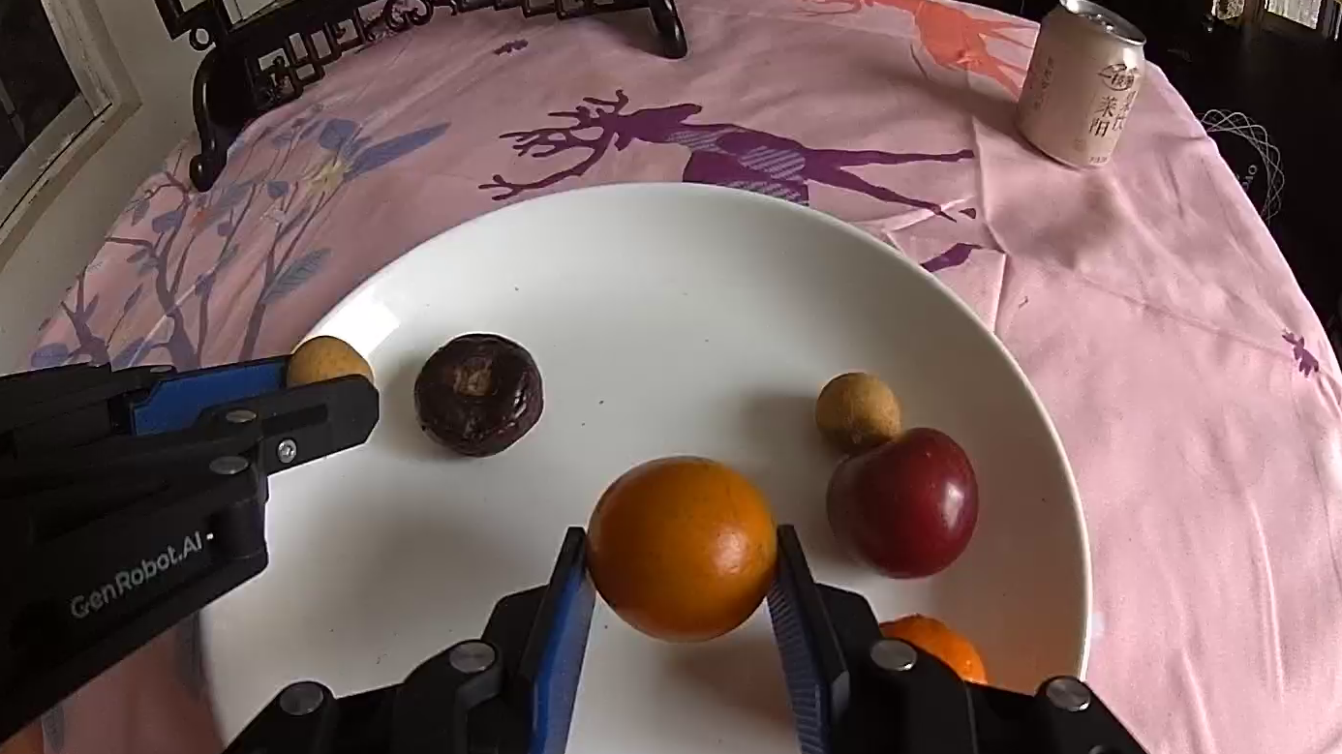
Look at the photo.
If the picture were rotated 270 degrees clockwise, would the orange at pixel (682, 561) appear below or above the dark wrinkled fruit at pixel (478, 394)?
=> above
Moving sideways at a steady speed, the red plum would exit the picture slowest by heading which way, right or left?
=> left
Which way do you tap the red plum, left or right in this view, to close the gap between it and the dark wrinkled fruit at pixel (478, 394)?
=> left
